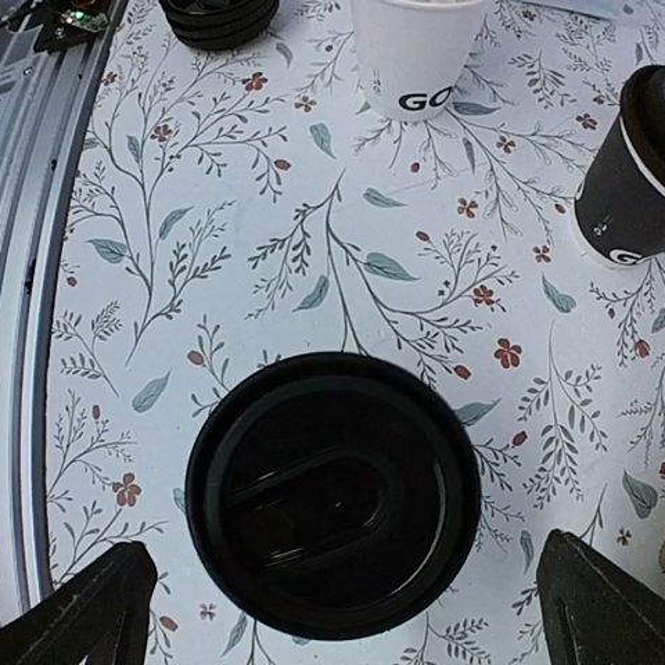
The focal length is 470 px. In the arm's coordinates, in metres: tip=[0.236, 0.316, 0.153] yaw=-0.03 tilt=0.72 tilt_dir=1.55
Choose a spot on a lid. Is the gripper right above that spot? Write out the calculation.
Lid: at (333, 488)
Going straight down, the gripper lands at: (343, 541)
Offset right in the image: about -0.002 m
Offset up in the image: about 0.016 m
Image right, in the arm's axes = (cos(yaw), sin(yaw)) = (cos(-0.03), sin(-0.03)) = (1.000, -0.030)
Image up, in the arm's axes = (-sin(yaw), cos(yaw)) = (0.030, 1.000)
Move = offset right * image right + offset up * image up = -0.002 * (1.000, -0.030) + 0.016 * (0.030, 1.000) = (-0.002, 0.016) m
Target = tip + move = (0.236, 0.316) + (-0.002, 0.016) = (0.234, 0.332) m
Distance to move = sqrt((-0.002)^2 + 0.016^2) = 0.016 m
Lined up (within 0.02 m)? 0.016 < 0.02, so yes
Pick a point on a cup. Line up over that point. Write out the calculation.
Cup: at (413, 42)
Going straight down, the gripper lands at: (343, 541)
Offset right in the image: about 0.043 m
Offset up in the image: about 0.232 m
Image right, in the arm's axes = (cos(yaw), sin(yaw)) = (cos(-0.03), sin(-0.03)) = (1.000, -0.030)
Image up, in the arm's axes = (-sin(yaw), cos(yaw)) = (0.030, 1.000)
Move = offset right * image right + offset up * image up = 0.043 * (1.000, -0.030) + 0.232 * (0.030, 1.000) = (0.050, 0.231) m
Target = tip + move = (0.236, 0.316) + (0.050, 0.231) = (0.286, 0.547) m
Distance to move = sqrt(0.050^2 + 0.231^2) = 0.236 m
Lined up to begin with (within 0.02 m)? 0.236 >= 0.02, so no
